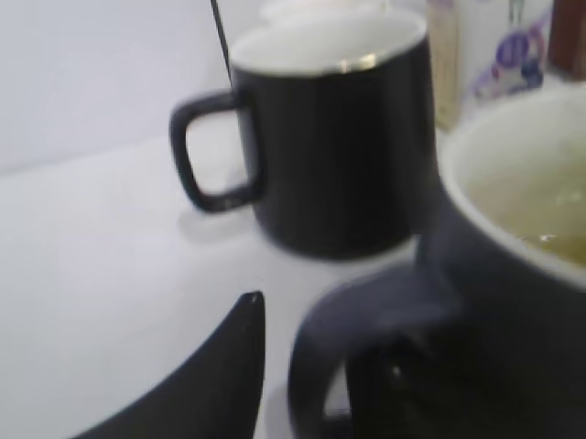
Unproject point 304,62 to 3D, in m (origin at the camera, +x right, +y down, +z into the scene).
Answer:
(0.006, -0.069, 0.219)

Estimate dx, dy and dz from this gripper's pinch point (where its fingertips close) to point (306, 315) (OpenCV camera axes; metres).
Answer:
(0.002, 0.008, 0.056)

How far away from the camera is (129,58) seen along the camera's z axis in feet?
1.00

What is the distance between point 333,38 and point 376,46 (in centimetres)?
2.4

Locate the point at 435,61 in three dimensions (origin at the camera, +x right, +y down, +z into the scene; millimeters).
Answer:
(85, -85, 270)

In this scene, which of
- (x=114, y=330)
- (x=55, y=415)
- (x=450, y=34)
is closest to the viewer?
(x=55, y=415)

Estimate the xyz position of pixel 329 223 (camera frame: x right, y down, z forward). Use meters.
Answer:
(0.015, 0.008, 0.184)

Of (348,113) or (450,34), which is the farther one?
(450,34)

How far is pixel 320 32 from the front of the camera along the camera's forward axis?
0.22 metres

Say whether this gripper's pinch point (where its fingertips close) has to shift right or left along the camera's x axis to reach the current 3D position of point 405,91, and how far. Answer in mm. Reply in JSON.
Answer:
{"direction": "right", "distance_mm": 38}

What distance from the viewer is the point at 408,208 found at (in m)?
0.19

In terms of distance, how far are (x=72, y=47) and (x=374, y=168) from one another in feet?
0.75

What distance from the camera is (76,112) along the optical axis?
316 millimetres

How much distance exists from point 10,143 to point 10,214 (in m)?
0.07

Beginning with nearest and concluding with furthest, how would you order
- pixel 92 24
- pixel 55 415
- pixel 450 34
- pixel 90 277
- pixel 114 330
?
pixel 55 415 → pixel 114 330 → pixel 90 277 → pixel 450 34 → pixel 92 24

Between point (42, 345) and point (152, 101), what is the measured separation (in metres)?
0.19

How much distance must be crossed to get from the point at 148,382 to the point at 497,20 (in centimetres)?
23.6

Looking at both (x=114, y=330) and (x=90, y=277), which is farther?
(x=90, y=277)

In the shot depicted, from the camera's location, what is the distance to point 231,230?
22.9 cm

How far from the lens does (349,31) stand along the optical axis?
0.696 feet

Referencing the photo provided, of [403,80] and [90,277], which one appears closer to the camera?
[403,80]

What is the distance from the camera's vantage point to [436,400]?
71 millimetres

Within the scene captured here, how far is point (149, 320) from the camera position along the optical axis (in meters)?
0.19

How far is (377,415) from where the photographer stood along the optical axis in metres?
0.08

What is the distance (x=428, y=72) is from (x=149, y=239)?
15.6cm

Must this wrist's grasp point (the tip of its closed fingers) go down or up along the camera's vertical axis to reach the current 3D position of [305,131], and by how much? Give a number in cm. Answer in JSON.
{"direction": "up", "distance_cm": 6.2}

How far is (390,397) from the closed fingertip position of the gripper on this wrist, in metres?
0.05
